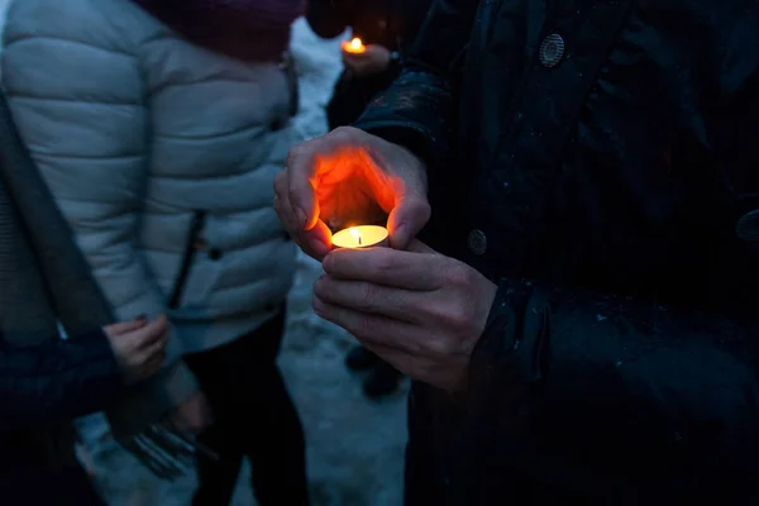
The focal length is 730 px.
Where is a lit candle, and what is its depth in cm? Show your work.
Location: (361, 237)
Endpoints: (333, 239), (388, 234)
Size in pixels = sqrt((388 - 333)^2 + (239 - 234)^2) = 55 px
Actual size: about 4.1 cm
Depth = focal length * actual size / size in pixels = 730 * 4.1 / 55 = 54.4 cm
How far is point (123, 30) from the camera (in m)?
0.621
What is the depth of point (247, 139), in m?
0.745
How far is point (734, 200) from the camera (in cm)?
44.9
